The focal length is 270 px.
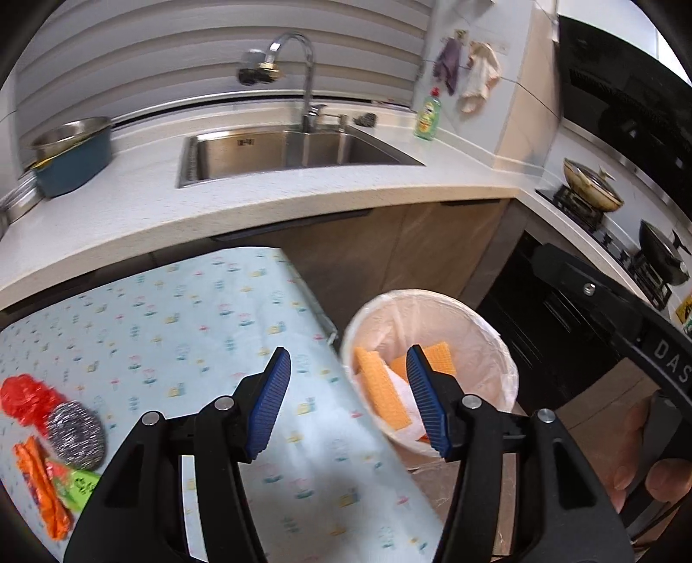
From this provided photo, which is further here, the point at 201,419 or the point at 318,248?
the point at 318,248

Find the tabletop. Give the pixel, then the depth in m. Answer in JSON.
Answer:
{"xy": [173, 312], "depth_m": 0.281}

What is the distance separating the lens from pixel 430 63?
81.1 centimetres

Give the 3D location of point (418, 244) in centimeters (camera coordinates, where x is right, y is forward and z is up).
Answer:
(18.4, 67.0, 9.4)

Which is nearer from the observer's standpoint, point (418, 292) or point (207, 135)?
point (418, 292)

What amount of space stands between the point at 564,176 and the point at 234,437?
1.53 meters

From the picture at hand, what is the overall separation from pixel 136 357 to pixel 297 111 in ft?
2.89

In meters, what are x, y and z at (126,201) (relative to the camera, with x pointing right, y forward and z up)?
(-0.389, 0.333, 0.140)

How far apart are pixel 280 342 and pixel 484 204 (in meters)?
0.68

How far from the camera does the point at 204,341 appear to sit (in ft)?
0.86

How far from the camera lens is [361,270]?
625mm

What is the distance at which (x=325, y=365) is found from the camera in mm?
267

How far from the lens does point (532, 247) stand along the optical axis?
74.7cm

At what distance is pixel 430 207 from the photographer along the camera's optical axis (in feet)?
1.93

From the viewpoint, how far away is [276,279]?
347mm

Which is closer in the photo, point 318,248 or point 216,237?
point 216,237

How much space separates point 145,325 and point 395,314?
361mm

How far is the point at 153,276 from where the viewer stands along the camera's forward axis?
1.030ft
